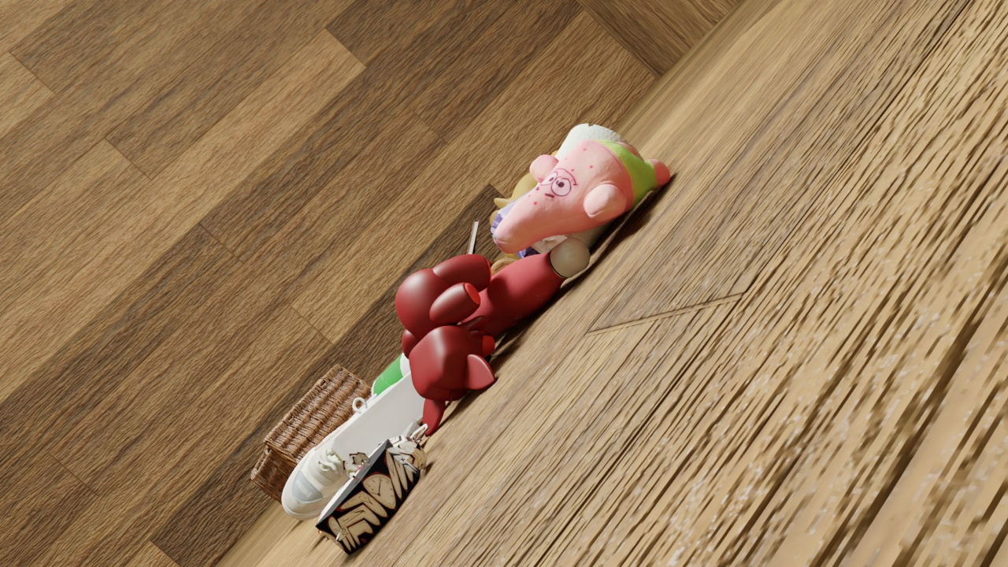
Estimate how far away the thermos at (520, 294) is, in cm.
94.8
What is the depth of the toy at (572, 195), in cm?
89.0
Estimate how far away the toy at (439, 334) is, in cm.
91.5
